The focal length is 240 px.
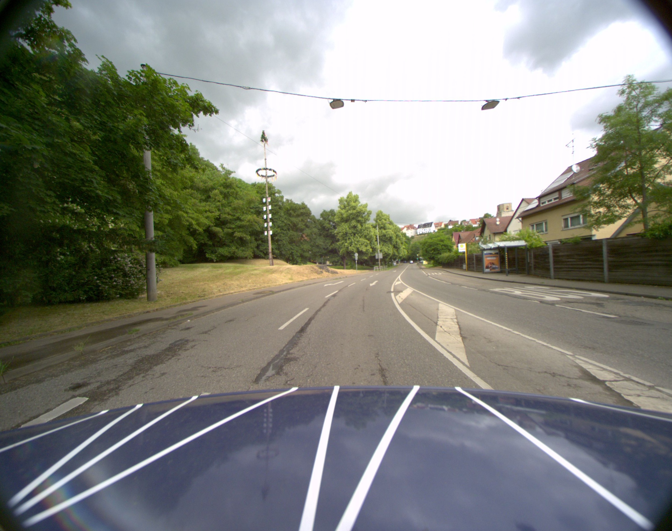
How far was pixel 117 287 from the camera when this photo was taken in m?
9.60

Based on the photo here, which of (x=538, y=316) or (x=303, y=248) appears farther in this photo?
(x=303, y=248)

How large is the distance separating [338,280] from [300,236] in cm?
3784

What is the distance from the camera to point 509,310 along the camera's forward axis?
7903 mm

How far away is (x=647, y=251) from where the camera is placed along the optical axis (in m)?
9.42

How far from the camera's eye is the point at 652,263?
30.3ft

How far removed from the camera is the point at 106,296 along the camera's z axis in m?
9.21

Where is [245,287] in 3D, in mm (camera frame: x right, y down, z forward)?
(-6165, 1286, 15824)

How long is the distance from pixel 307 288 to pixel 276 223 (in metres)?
33.7

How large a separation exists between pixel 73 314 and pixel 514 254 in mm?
27279

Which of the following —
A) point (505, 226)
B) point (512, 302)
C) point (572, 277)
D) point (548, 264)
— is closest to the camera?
point (512, 302)

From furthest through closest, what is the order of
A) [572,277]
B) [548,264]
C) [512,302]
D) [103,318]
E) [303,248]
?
[303,248] > [548,264] > [572,277] > [512,302] > [103,318]

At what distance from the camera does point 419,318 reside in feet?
23.5

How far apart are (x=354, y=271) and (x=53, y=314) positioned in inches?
1386

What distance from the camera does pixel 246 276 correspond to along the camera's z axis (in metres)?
20.9

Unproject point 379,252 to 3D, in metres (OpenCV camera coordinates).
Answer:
(9.49, -3.42, 52.93)

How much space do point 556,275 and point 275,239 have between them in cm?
4110

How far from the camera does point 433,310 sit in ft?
27.0

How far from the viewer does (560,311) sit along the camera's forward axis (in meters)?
7.70

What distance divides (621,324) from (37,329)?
15.4 m

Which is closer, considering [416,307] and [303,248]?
[416,307]

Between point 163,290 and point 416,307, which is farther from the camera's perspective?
point 163,290

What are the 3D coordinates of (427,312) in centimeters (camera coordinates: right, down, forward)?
(305, 149, 799)
